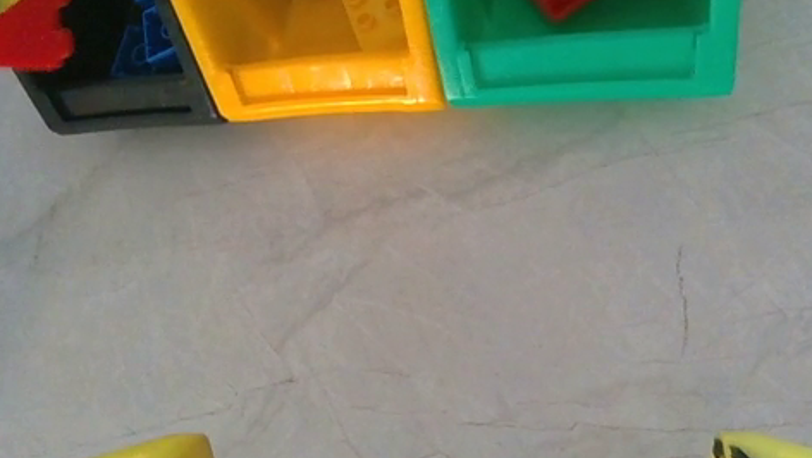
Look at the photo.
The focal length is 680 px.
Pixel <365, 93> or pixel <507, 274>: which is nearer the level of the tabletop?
Pixel <507, 274>.
